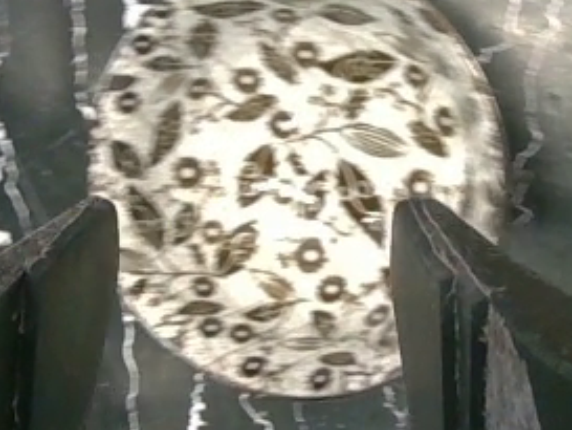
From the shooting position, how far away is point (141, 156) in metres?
0.245

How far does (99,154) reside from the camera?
23.6cm

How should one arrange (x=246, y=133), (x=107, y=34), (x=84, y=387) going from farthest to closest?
(x=107, y=34), (x=246, y=133), (x=84, y=387)

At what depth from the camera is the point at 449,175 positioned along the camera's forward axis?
0.771 feet

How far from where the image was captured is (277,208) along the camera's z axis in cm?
26.1

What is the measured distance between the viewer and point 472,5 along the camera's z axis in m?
0.243

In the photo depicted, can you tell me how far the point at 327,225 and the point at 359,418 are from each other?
2.60 inches

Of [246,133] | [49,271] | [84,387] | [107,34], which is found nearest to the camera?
[49,271]

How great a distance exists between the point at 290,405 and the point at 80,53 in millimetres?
145

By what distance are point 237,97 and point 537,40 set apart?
0.303 ft

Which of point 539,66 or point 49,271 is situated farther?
point 539,66

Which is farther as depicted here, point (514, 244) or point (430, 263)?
point (514, 244)

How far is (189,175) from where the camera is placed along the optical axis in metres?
0.258

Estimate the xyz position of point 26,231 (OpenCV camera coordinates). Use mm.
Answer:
(-99, 6, 318)

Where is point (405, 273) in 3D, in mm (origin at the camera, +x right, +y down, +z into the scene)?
(20, 9, 137)

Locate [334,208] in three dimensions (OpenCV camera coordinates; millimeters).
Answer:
(15, -2, 257)

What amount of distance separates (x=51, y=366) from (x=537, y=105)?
0.176 meters

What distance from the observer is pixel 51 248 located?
0.112 metres

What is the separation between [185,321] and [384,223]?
0.066 metres

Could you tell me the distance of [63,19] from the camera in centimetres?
30.0

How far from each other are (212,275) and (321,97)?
63 mm

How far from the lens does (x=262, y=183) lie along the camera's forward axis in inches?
10.30

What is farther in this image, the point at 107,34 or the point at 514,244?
the point at 107,34
